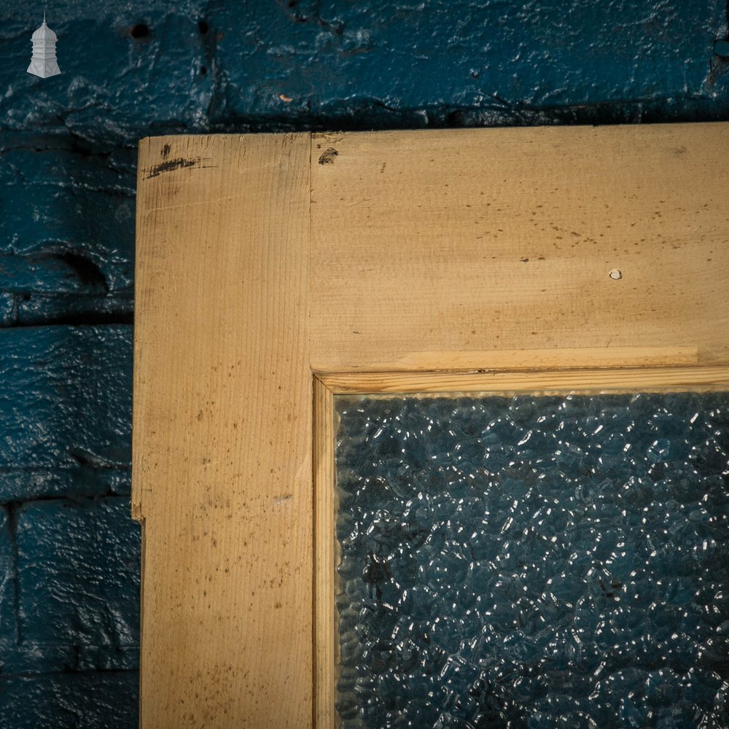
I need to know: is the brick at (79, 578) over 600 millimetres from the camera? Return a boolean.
false
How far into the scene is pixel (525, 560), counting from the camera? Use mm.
around 383 millimetres
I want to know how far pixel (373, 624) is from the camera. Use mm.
around 383 millimetres
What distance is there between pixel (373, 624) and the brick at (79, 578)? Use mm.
around 137 millimetres
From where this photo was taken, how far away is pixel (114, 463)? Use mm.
around 439 millimetres
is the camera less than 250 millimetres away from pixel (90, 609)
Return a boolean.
false
